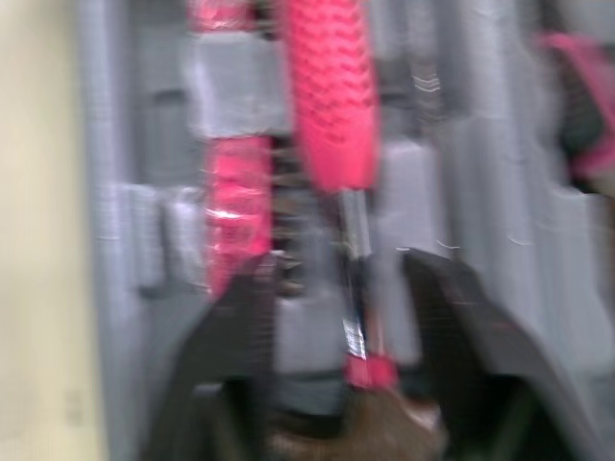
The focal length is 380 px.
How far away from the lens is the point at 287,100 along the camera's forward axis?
113 millimetres

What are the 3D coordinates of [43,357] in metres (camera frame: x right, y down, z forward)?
(-0.088, 0.042, 0.125)

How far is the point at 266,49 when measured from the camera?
11.2 centimetres

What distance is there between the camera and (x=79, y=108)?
0.126 metres

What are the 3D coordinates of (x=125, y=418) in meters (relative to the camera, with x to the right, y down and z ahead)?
(-0.052, 0.053, 0.106)

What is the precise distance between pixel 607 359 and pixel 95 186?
157 millimetres

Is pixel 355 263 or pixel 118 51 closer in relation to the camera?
pixel 355 263

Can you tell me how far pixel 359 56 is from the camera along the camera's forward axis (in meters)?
0.108

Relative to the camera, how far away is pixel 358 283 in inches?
3.71

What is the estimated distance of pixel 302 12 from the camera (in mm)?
108

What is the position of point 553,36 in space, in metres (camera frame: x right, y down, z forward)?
(0.075, -0.059, 0.111)

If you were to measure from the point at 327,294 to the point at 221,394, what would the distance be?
0.054 meters

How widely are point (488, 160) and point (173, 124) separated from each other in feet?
0.304

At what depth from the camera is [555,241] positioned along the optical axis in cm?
10.7

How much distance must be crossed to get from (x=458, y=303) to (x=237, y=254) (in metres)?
0.060

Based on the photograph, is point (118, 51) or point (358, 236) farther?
point (118, 51)

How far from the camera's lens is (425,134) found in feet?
0.366

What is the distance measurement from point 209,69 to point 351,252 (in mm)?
66

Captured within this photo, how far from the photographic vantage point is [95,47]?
4.37 inches

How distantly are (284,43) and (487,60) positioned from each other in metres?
0.059
